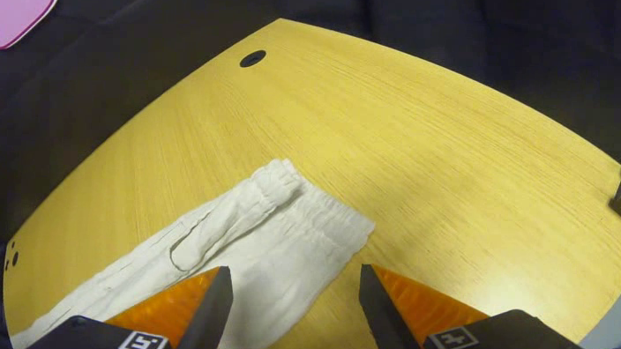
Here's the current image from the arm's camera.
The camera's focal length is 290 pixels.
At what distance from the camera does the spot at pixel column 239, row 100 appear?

Depth: 399 millimeters.

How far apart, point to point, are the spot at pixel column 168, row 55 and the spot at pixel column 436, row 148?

Estimated: 544 millimeters.

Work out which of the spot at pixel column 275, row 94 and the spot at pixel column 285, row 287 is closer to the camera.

The spot at pixel column 285, row 287, I think.

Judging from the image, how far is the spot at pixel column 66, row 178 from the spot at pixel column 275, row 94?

Approximately 594 millimeters.

